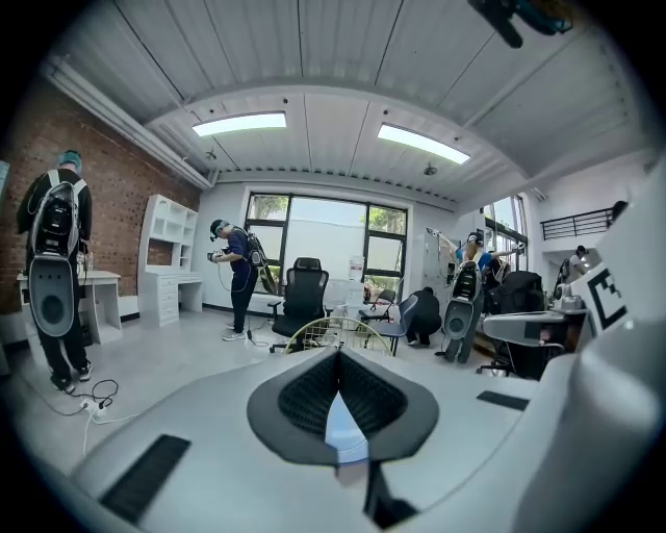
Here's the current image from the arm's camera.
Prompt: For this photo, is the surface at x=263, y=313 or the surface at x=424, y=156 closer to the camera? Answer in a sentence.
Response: That would be the surface at x=424, y=156.

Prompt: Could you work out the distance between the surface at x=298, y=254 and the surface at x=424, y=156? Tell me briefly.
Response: Approximately 9 feet.

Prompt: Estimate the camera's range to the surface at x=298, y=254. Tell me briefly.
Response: About 10 feet from the camera.

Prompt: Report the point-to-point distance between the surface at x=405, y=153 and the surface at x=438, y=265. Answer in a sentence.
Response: I'd say 7 feet.

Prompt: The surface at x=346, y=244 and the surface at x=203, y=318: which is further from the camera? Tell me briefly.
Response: The surface at x=346, y=244.

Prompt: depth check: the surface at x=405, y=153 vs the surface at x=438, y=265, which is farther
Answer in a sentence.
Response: My answer is the surface at x=438, y=265.

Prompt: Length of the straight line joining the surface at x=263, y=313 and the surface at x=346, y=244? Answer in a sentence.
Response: My estimate is 7 feet.

